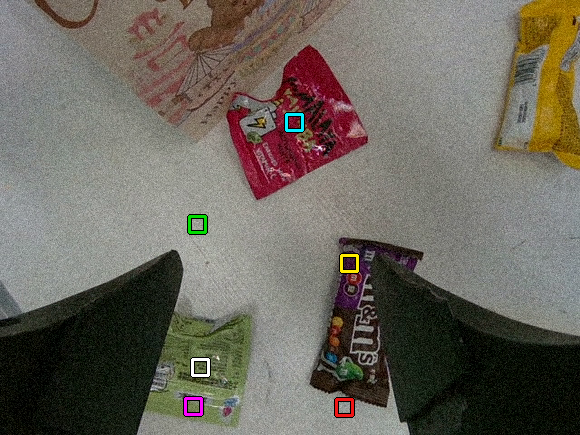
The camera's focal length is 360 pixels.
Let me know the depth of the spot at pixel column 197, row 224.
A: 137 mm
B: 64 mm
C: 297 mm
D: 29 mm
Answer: C
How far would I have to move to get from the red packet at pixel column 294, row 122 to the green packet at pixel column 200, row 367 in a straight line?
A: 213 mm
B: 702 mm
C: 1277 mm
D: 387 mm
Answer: A
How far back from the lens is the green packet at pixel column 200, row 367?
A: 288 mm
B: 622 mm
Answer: A
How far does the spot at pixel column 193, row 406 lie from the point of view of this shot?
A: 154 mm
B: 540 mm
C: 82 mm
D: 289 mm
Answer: D
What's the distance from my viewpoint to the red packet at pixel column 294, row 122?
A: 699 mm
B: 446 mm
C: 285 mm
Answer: C
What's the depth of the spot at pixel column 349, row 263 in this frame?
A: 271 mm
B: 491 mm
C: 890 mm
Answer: A
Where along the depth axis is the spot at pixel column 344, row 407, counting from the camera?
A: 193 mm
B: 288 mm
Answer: B
